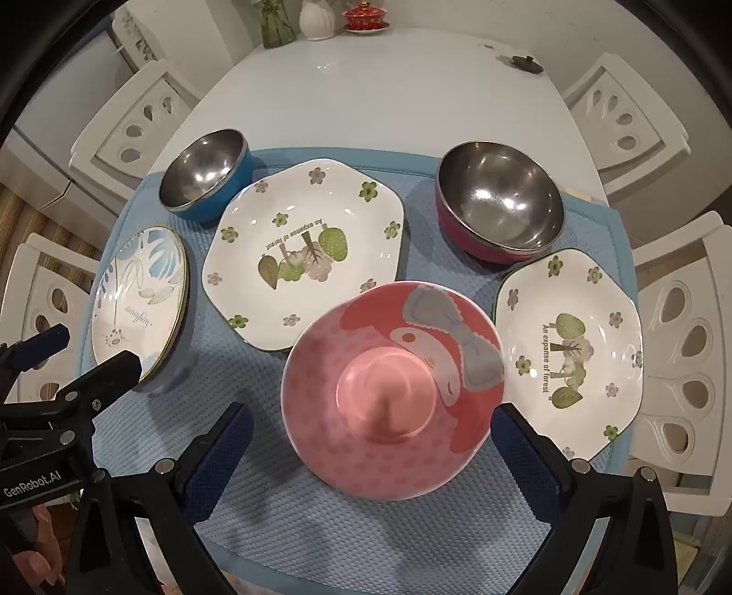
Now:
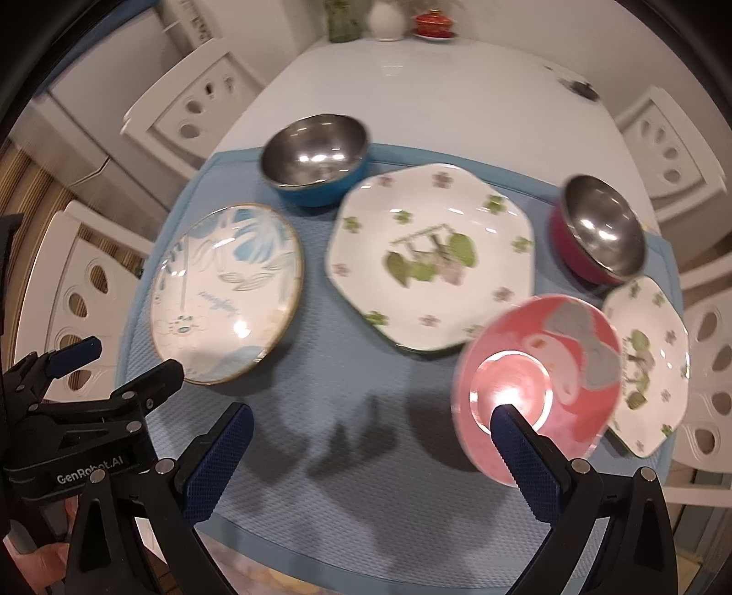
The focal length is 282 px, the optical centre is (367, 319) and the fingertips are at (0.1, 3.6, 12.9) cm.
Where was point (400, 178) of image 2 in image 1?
[274, 181]
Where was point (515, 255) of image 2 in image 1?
[386, 242]
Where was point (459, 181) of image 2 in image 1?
[332, 173]
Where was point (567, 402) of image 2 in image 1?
[450, 405]
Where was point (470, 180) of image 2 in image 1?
[345, 170]
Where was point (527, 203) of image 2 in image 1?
[417, 184]
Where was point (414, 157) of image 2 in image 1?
[302, 157]
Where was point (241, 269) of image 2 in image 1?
[153, 285]
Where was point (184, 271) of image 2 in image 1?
[115, 289]
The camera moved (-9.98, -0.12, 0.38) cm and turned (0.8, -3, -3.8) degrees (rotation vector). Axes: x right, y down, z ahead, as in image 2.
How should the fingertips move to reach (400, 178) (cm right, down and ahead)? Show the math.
Same point in image 1: (274, 181)
Lens distortion: too large to triangulate
Estimated depth: about 24.0 cm
Right of the camera: about 3.1 cm
Down from the camera: about -13.2 cm
Offset = (right, down, depth) - fingertips = (3.1, -13.2, 24.0) - (0.1, 3.6, 12.9) = (3.0, -16.8, 11.1) cm
Between the fingers? no
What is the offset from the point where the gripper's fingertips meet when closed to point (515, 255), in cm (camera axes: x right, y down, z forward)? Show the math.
Same point in image 1: (386, 242)
Lens distortion: too large to triangulate
Estimated depth: about 22.1 cm
Right of the camera: about 13.2 cm
Down from the camera: about -5.7 cm
Offset = (right, down, depth) - fingertips = (13.2, -5.7, 22.1) - (0.1, 3.6, 12.9) = (13.1, -9.3, 9.2) cm
Between the fingers? no
